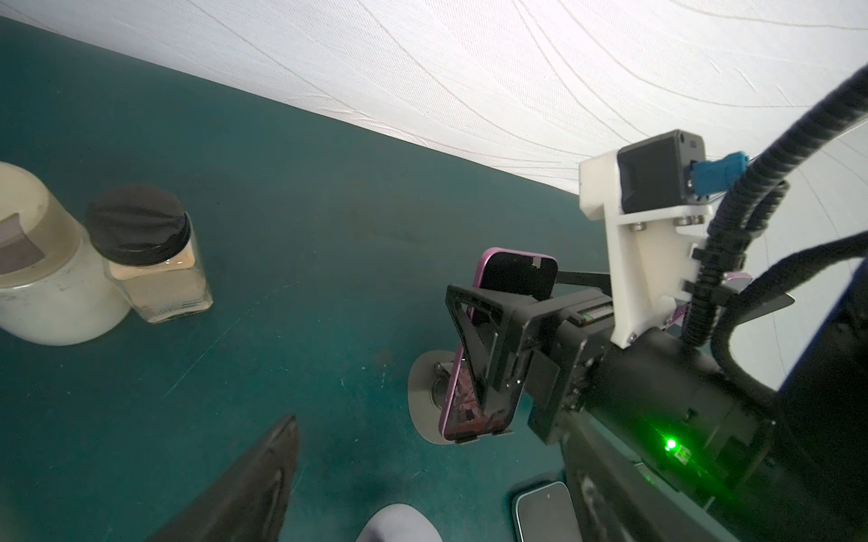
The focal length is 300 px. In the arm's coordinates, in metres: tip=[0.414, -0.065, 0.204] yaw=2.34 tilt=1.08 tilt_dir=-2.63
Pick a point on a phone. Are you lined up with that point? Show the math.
Phone: pixel (513, 272)
Spot straight below the gripper: (318, 450)
Error right in the image ≈ 0.091 m
Error up in the image ≈ 0.100 m
Image right, in the arm's axes = (cos(yaw), sin(yaw)) = (cos(2.34), sin(2.34)) = (-0.696, 0.718)
Image up, in the arm's axes = (-sin(yaw), cos(yaw)) = (-0.718, -0.696)
Move = error right × image right + error up × image up = 0.091 × (-0.696, 0.718) + 0.100 × (-0.718, -0.696) = (-0.135, -0.004) m
New position = tip + move = (0.414, -0.065) + (-0.135, -0.004) = (0.279, -0.069) m
Length of the move = √((-0.135)² + (-0.004)²) = 0.135 m
Lined up (within 0.02 m)? 0.135 ≥ 0.02, so no
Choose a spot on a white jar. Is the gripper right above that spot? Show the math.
White jar: pixel (68, 317)
Spot straight below the gripper: (318, 450)
Error right in the image ≈ -0.167 m
Error up in the image ≈ 0.064 m
Image right, in the arm's axes = (cos(yaw), sin(yaw)) = (cos(2.34), sin(2.34)) = (-0.696, 0.718)
Image up, in the arm's axes = (-sin(yaw), cos(yaw)) = (-0.718, -0.696)
Move = error right × image right + error up × image up = -0.167 × (-0.696, 0.718) + 0.064 × (-0.718, -0.696) = (0.070, -0.164) m
New position = tip + move = (0.414, -0.065) + (0.070, -0.164) = (0.484, -0.229) m
Length of the move = √(0.070² + (-0.164)²) = 0.178 m
Lined up (within 0.02 m)? 0.178 ≥ 0.02, so no
